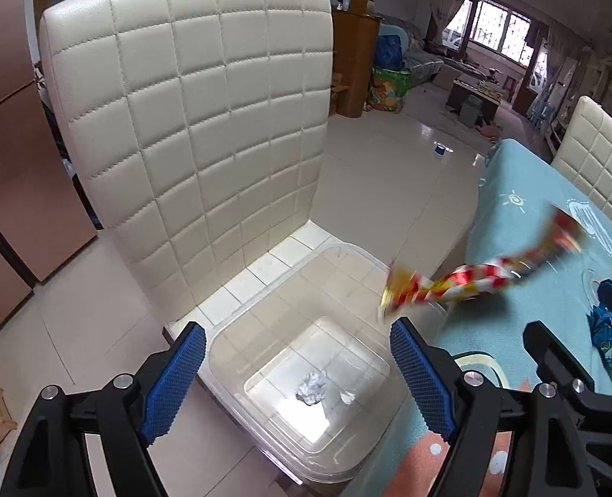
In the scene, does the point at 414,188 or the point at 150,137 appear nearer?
the point at 150,137

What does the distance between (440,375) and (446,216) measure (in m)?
1.583

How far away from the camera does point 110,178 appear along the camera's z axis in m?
0.227

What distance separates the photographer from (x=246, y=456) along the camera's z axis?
2.155 feet

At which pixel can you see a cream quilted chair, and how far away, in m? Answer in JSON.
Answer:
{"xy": [205, 117], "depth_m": 0.295}

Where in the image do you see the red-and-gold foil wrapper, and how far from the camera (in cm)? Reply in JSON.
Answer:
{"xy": [474, 279], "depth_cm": 18.7}

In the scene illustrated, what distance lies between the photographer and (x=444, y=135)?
2.184m

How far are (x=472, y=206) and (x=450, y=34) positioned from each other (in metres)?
4.836

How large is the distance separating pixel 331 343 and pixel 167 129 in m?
0.393

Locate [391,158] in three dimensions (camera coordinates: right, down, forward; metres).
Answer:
(0.573, -0.599, 1.772)

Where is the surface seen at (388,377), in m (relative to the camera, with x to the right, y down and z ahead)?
(0.137, 0.213, 0.424)

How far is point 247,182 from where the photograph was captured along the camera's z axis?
41.6 cm

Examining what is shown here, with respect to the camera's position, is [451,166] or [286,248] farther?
[451,166]

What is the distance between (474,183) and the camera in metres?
1.744

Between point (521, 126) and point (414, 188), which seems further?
point (521, 126)

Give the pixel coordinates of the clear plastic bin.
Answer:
[344, 456]

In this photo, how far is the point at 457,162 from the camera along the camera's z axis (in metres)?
1.898

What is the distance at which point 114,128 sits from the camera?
207mm

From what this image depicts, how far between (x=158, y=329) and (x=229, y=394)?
785 millimetres

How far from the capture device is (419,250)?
126.7cm
